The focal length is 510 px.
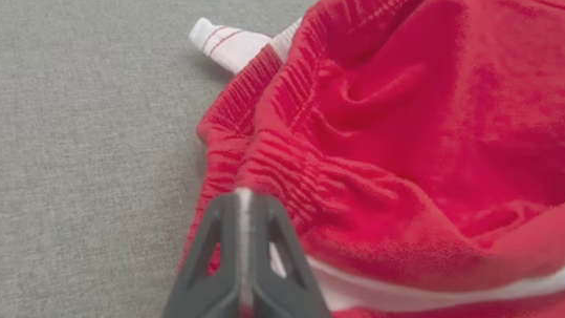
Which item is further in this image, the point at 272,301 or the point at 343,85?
the point at 343,85

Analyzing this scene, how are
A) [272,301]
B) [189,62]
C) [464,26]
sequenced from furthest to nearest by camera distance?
[189,62], [464,26], [272,301]

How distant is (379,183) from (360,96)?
4.0 cm

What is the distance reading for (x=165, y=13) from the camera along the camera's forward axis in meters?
0.28

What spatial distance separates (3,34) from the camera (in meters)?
0.23

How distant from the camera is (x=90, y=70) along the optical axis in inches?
8.79

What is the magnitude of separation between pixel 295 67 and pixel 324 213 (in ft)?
0.17

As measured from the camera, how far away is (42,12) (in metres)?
0.25

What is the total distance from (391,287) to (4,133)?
0.15 meters

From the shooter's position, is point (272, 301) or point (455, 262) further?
point (455, 262)

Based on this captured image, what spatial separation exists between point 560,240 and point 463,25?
0.07m

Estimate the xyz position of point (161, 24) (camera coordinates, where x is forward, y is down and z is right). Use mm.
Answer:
(266, -70, -63)

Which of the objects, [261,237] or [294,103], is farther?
[294,103]

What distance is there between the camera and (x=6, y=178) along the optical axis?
17.0 cm

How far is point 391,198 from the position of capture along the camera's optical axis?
0.14 m

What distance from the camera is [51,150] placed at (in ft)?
0.60

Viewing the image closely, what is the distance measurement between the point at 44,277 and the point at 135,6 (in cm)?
17.3

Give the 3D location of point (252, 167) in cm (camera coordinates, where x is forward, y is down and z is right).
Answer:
(13.7, 0.2, -0.8)

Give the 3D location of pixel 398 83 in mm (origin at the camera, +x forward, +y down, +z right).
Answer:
(164, -24, 36)

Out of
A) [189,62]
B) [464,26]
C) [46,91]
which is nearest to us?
[464,26]

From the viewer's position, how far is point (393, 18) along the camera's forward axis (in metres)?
0.17

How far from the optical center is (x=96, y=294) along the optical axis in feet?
0.49

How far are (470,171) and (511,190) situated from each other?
0.02m
